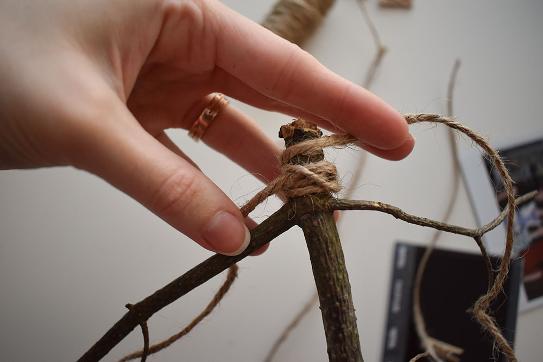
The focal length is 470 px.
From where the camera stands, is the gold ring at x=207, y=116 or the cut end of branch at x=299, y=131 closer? the cut end of branch
